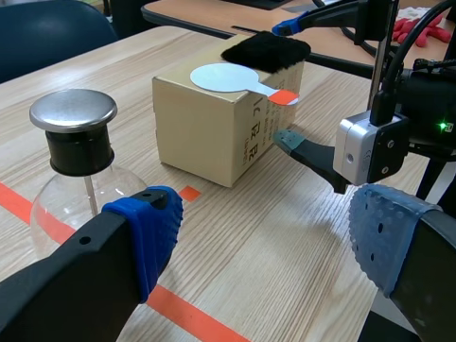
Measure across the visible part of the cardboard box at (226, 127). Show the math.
Real size ≈ 13.3 cm
Edge pixels: (177, 65), (253, 162)
Size in the image = √((253 - 177)² + (162 - 65)²) = 123 px
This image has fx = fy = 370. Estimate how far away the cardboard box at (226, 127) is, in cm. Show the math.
Depth = focal length · real size / size in the image = 370 · 13.3 / 123 = 40.0 cm
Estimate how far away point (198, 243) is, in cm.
34.8
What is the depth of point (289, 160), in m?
0.456
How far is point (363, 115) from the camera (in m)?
0.243
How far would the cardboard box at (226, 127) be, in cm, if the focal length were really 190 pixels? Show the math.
Depth = focal length · real size / size in the image = 190 · 13.3 / 123 = 20.5 cm
